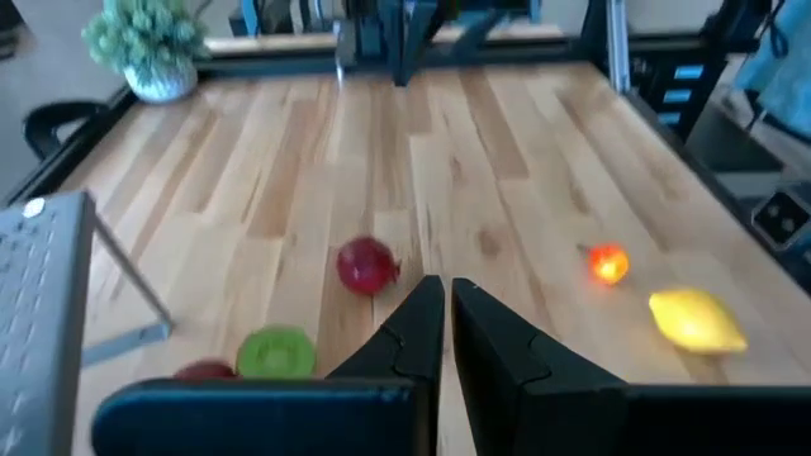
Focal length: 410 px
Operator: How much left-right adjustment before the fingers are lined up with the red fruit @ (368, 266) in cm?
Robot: Left 4.3 centimetres.
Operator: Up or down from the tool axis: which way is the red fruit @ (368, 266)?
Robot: Down.
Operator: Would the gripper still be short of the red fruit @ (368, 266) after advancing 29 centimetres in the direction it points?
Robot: No.
